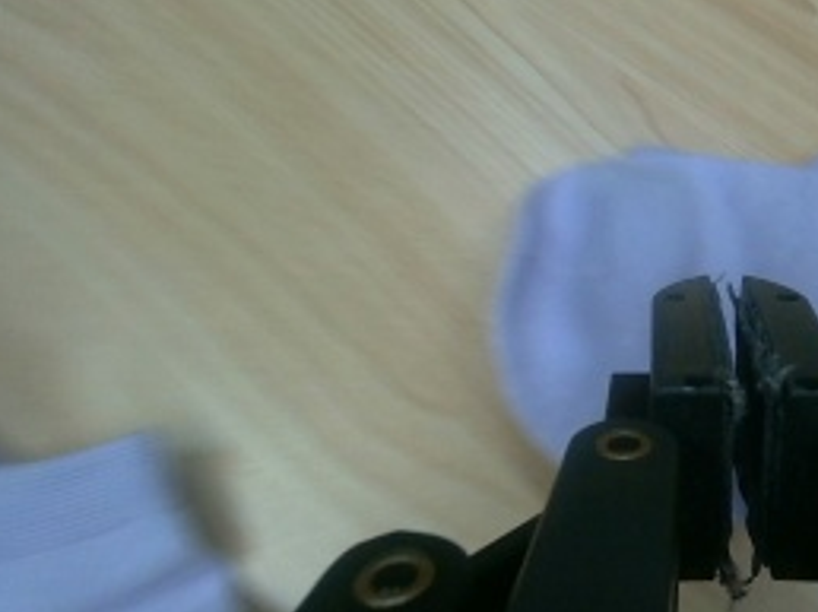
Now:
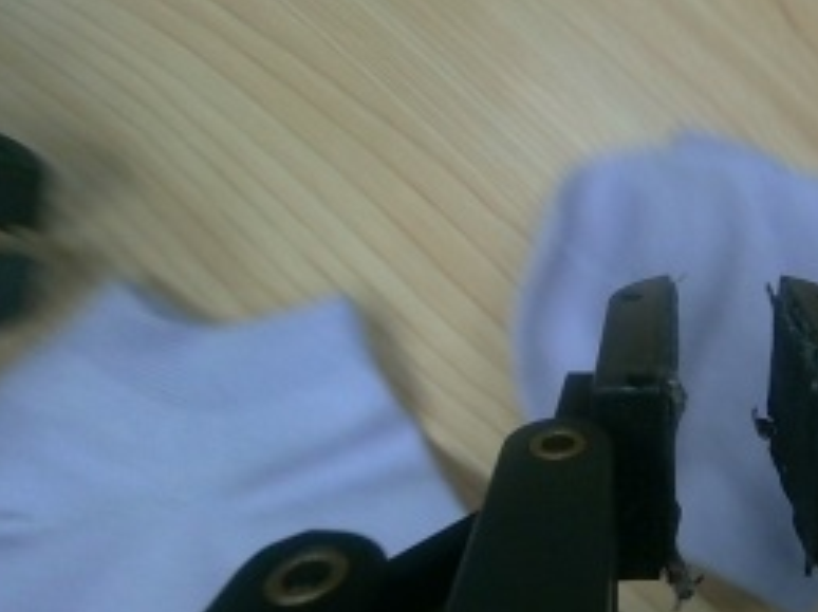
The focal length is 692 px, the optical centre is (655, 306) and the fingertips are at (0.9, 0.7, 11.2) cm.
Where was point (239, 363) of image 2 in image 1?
[25, 510]
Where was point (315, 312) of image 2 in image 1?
[109, 452]
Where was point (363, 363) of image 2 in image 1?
[158, 508]
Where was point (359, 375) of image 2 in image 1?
[154, 521]
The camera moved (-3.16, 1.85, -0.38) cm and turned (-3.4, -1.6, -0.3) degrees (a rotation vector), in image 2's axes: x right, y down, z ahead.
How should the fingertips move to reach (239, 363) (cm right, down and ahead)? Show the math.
Same point in image 1: (25, 510)
Lens distortion: small
Without the rotation = (25, 510) rotated by (3.4, 1.6, 0.3) degrees = (68, 459)
Parallax in x = 68 − 239 = -171 px
Pixels from centre = 68 − 655 = -587 px
Depth = (focal length × move right − pixels from centre × move ahead) / parallax = (692 × (-3.16) − (-587) × (-0.38)) / (-171) = (-2186.72 − 223.06) / (-171) = -2409.78 / (-171) = 14.1 cm
Right of the camera = (x − centre x) × depth / focal length = (239 − 655) × 14.1 / 692 = -8.5 cm
Down from the camera = (y − centre y) × depth / focal length = (363 − 306) × 14.1 / 692 = 1.2 cm
From the fingertips = (right, down, depth) − fingertips = (-8.5, 1.2, 14.1) − (0.9, 0.7, 11.2) = (-9.4, 0.5, 2.9) cm
If I closed now, would that point be between the fingertips? no
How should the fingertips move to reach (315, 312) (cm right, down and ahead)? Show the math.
Same point in image 1: (109, 452)
Lens distortion: small
Without the rotation = (109, 452) rotated by (3.4, 1.6, 0.3) degrees = (144, 404)
Parallax in x = 144 − 315 = -171 px
Pixels from centre = 144 − 655 = -511 px
Depth = (focal length × move right − pixels from centre × move ahead) / parallax = (692 × (-3.16) − (-511) × (-0.38)) / (-171) = (-2186.72 − 194.18) / (-171) = -2380.9 / (-171) = 13.9 cm
Right of the camera = (x − centre x) × depth / focal length = (315 − 655) × 13.9 / 692 = -6.8 cm
Down from the camera = (y − centre y) × depth / focal length = (312 − 306) × 13.9 / 692 = 0.1 cm
From the fingertips = (right, down, depth) − fingertips = (-6.8, 0.1, 13.9) − (0.9, 0.7, 11.2) = (-7.7, -0.6, 2.7) cm
If I closed now, would that point be between the fingertips? no
